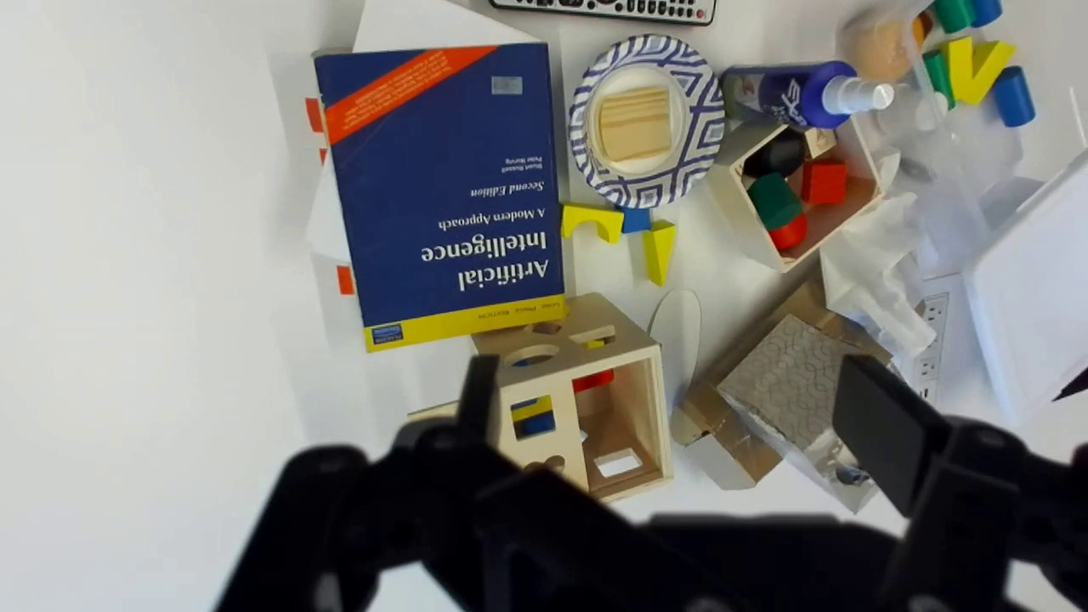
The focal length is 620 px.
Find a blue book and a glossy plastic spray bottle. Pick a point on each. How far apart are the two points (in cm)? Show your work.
Blue book: at (450, 187), depth ≈ 52.2 cm
Glossy plastic spray bottle: at (779, 93), depth ≈ 51.8 cm
Difference in the image plane ≈ 28.4 cm
Depth difference = 52.2 − 51.8 = 0.4 cm
Total distance = √(difference in the image plane² + depth difference²) = √(28.4² + 0.4²) = 28.4 cm
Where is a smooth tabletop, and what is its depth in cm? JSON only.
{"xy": [171, 297], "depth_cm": 53.6}
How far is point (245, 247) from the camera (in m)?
0.539
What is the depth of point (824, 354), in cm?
59.6
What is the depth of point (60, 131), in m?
0.475
